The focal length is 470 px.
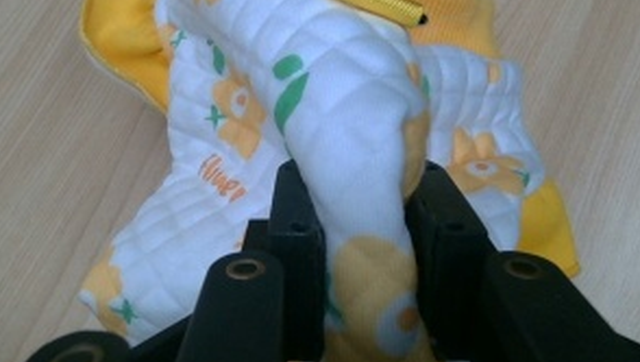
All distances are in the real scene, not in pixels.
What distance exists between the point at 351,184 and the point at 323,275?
0.017m

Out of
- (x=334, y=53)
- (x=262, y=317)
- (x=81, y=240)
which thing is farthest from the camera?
(x=81, y=240)

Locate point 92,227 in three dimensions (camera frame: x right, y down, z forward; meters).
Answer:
(-0.108, 0.022, 0.221)

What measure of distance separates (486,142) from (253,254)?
0.349 ft

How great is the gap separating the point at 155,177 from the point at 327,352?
165mm

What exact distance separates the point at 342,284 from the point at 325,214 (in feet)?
0.041

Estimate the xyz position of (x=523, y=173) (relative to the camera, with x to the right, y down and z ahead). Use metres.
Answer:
(0.062, -0.002, 0.146)

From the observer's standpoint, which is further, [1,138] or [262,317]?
[1,138]

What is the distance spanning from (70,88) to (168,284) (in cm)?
16.6

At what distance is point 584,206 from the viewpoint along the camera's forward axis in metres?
0.218

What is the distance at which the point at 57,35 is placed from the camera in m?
0.234

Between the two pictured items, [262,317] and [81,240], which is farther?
[81,240]

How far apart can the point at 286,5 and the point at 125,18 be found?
0.103 meters

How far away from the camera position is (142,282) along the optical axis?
111 millimetres

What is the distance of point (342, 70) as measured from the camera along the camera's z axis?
0.089 m

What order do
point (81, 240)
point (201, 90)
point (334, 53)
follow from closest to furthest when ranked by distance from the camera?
point (334, 53) → point (201, 90) → point (81, 240)

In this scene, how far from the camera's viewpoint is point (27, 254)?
0.722ft

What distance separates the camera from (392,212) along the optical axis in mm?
83

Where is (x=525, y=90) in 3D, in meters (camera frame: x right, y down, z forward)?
(0.098, -0.043, 0.226)

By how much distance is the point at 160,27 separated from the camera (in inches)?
6.47

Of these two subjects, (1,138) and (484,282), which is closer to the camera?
(484,282)

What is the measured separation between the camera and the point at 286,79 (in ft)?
0.302

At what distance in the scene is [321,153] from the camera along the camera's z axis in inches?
3.37
